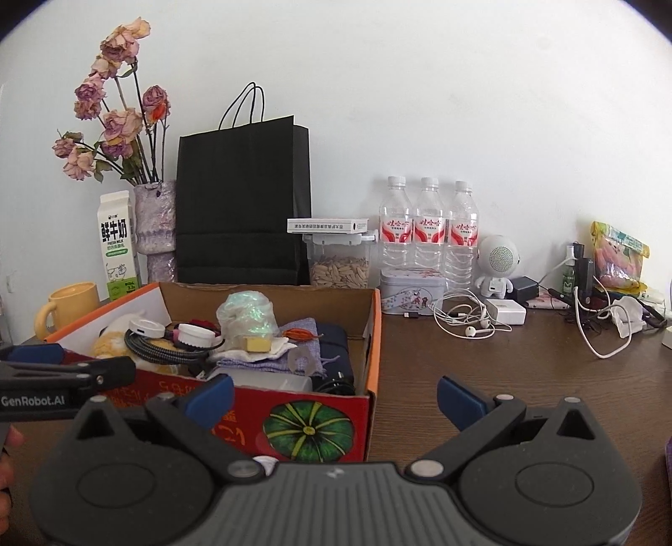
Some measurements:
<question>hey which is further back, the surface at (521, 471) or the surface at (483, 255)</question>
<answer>The surface at (483, 255).</answer>
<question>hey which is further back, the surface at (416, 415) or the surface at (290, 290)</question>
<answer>The surface at (290, 290).</answer>
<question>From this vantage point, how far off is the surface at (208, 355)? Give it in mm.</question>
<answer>Around 299 millimeters.</answer>
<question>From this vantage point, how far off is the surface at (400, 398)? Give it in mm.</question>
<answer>Around 288 millimeters.</answer>
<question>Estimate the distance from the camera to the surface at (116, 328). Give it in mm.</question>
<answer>Around 284 millimeters.</answer>
